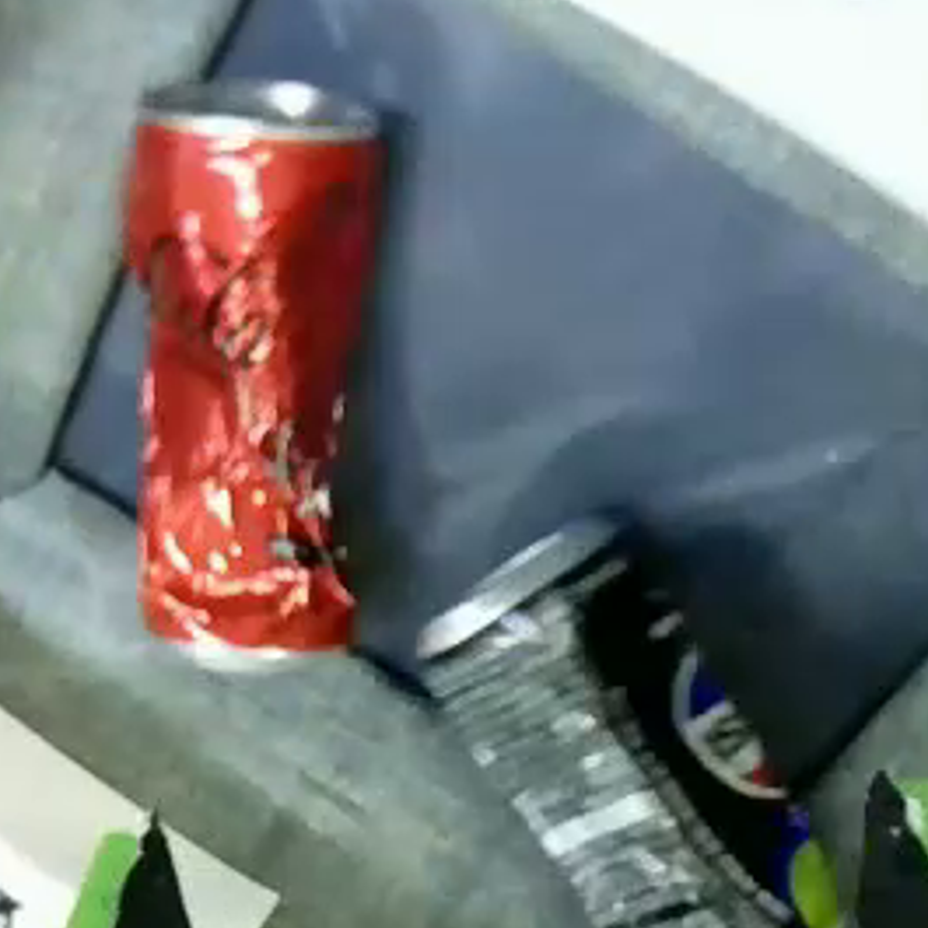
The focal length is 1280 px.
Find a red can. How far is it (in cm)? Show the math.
Position in the image: (246, 379)
Endpoints: (146, 360), (348, 374)
Size in pixels = √((348 - 146)² + (374 - 360)²) = 202 px
Actual size ≈ 4.2 cm
Distance = focal length · actual size / size in pixels = 1280 · 4.2 / 202 = 26.6 cm
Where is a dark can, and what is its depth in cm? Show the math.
Position in the image: (632, 765)
Endpoints: (544, 850), (738, 712)
Size in pixels = √((738 - 544)² + (850 - 712)²) = 238 px
Actual size ≈ 5.5 cm
Distance = focal length · actual size / size in pixels = 1280 · 5.5 / 238 = 29.6 cm
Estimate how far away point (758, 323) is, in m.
0.27
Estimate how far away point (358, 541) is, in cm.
32.1
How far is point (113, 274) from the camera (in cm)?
30.2
